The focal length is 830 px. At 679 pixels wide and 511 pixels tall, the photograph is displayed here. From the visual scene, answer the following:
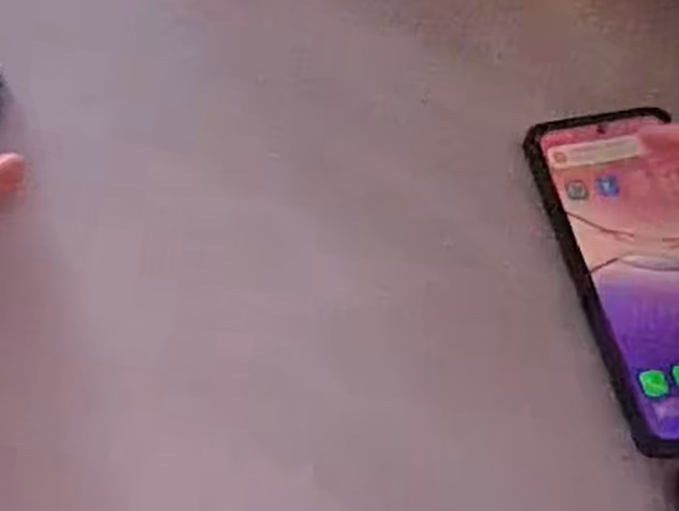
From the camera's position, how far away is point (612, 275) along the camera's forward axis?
1.418ft

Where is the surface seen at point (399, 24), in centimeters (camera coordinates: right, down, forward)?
(3.4, -13.8, 49.6)

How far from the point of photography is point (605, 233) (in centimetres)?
43.8

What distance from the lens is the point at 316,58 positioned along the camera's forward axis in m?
0.500

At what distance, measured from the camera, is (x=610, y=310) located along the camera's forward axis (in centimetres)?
42.6

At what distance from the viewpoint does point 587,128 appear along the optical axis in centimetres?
45.5

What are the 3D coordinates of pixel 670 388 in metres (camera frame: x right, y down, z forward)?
(0.144, 0.056, 0.420)

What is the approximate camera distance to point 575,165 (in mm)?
447

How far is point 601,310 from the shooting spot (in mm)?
426

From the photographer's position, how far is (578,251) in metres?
0.434

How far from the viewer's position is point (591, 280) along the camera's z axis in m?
0.430

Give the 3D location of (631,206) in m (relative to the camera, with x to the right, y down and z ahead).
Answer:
(0.140, -0.027, 0.447)
